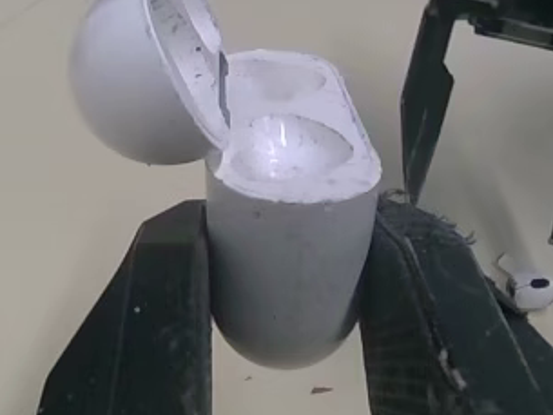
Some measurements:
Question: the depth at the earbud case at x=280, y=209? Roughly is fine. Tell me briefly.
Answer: Looks like 0.08 m.

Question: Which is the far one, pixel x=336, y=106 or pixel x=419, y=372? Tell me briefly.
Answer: pixel x=336, y=106

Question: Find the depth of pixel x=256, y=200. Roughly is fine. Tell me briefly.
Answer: Maybe 0.08 m.

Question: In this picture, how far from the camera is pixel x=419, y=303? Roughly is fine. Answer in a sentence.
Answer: The camera is 0.07 m from pixel x=419, y=303.

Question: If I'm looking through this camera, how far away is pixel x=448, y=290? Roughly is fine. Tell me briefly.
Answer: Roughly 0.07 m from the viewpoint.

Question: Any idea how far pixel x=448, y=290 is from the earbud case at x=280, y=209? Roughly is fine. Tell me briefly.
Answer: 0.02 m

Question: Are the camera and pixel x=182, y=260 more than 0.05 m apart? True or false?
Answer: true

